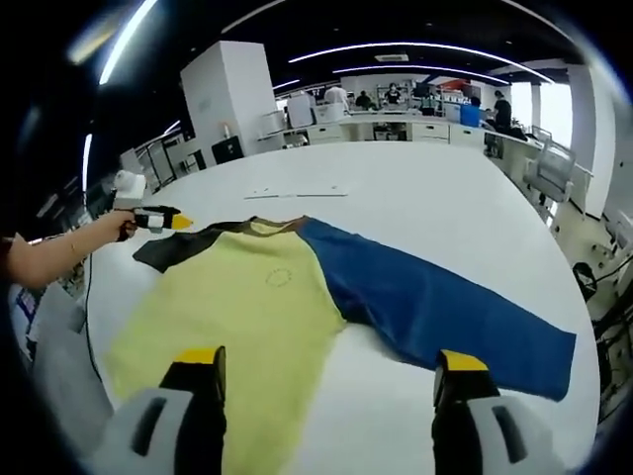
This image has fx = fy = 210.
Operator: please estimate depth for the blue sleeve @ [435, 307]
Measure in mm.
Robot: ~182 millimeters
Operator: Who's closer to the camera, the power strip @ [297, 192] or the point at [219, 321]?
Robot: The point at [219, 321]
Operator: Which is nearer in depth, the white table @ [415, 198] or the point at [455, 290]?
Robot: The point at [455, 290]
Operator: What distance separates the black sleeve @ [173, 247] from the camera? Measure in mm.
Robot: ~385 millimeters
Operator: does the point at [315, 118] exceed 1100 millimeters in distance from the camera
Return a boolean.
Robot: True
